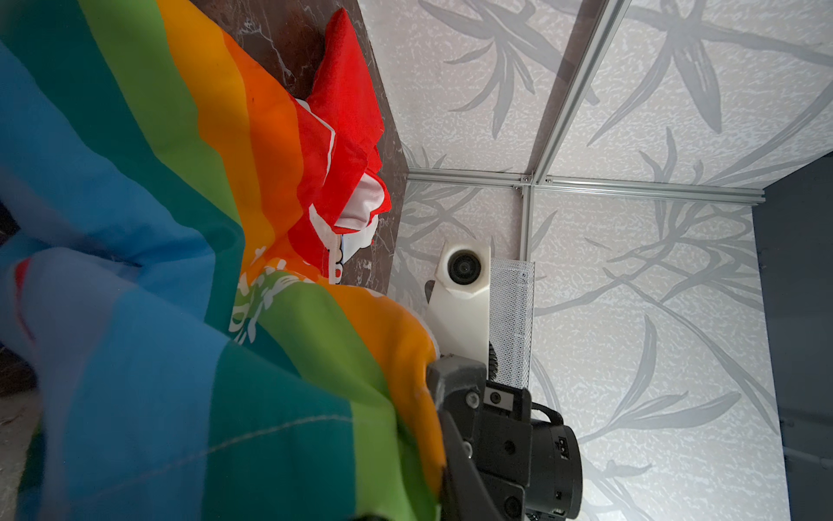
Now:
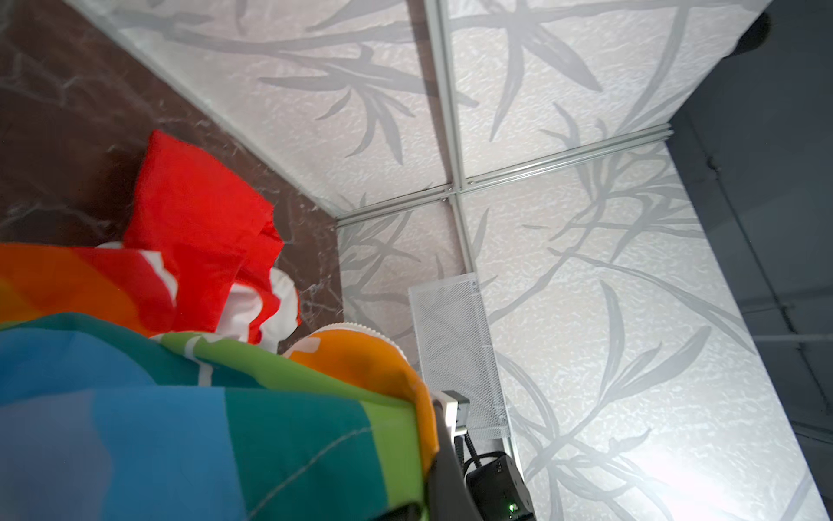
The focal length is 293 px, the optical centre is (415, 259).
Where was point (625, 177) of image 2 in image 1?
[701, 228]
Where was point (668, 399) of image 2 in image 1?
[677, 445]
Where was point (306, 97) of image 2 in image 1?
[448, 36]
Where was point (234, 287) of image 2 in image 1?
[365, 177]
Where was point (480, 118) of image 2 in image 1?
[592, 118]
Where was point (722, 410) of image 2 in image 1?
[727, 472]
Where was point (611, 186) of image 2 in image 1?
[683, 231]
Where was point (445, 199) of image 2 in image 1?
[518, 188]
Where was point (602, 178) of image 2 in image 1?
[677, 221]
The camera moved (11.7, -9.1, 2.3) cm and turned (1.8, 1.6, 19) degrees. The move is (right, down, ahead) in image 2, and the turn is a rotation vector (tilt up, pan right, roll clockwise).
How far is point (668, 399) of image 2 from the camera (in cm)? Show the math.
In image 1: (677, 445)
Lens distortion: small, but non-square pixels can throw off triangulation
Depth ≈ 66.7 cm
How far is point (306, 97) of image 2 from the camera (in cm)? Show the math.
In image 1: (448, 36)
Lens distortion: small, but non-square pixels can throw off triangulation
Depth ≈ 52.3 cm
